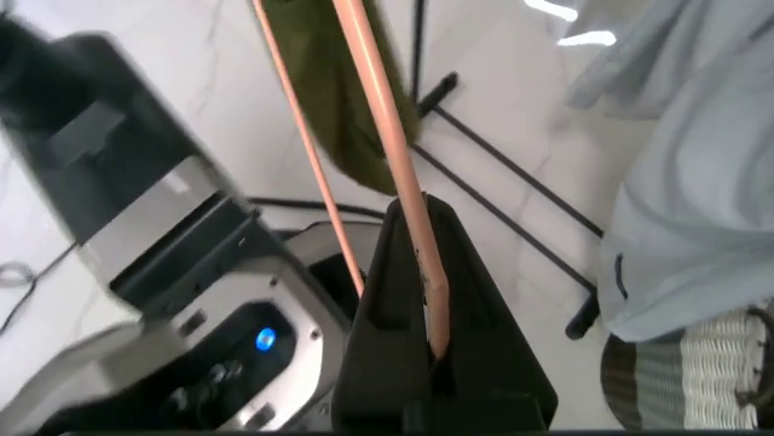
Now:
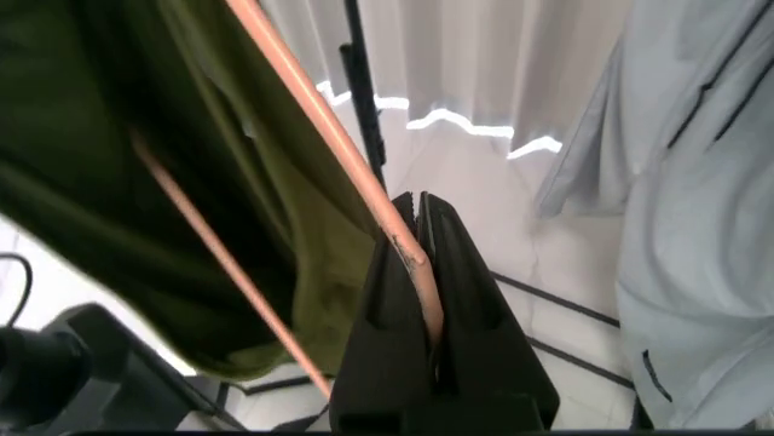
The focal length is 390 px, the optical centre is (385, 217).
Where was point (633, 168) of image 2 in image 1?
[695, 63]
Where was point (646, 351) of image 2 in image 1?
[621, 256]
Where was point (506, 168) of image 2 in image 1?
[552, 54]
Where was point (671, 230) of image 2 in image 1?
[705, 136]
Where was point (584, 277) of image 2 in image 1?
[589, 181]
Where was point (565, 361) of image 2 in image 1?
[541, 253]
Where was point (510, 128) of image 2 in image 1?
[573, 12]
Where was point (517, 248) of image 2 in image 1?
[533, 140]
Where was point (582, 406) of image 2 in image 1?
[539, 292]
